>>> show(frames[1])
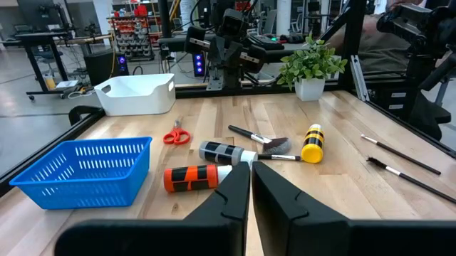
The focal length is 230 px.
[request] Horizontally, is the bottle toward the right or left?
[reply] right
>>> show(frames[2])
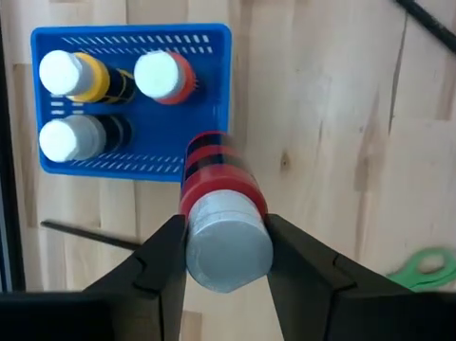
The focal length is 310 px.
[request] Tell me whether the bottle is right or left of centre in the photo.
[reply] left
